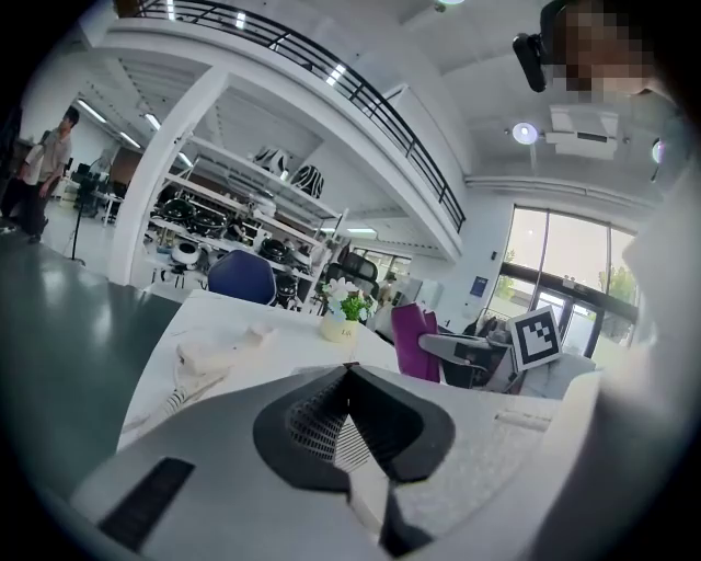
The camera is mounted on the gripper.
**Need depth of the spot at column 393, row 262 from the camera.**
I'd say 500.5 cm.

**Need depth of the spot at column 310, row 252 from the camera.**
I'd say 217.2 cm.

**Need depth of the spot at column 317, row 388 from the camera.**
I'd say 7.5 cm.

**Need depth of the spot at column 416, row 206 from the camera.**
I'd say 243.9 cm.

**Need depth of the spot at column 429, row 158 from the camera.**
I'd say 251.0 cm.

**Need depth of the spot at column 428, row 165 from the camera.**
I'd say 260.2 cm.

